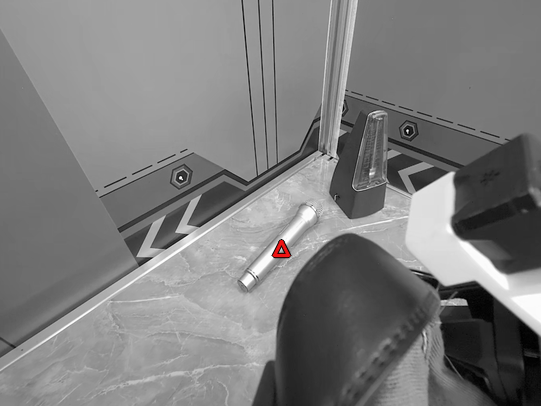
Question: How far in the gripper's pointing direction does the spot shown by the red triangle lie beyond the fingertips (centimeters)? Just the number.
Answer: 36.2

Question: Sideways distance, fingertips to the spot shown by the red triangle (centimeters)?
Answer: 1.0 to the left

